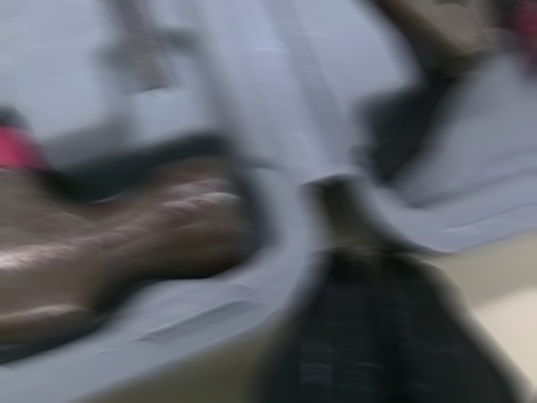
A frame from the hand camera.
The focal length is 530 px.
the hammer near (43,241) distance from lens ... 84 millimetres
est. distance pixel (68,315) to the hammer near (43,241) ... 12 millimetres
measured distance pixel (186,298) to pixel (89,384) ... 17 millimetres
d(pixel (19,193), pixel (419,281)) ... 65 millimetres
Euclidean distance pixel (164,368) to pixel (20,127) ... 48 millimetres
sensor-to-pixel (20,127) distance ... 94 millimetres
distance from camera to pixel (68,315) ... 81 millimetres
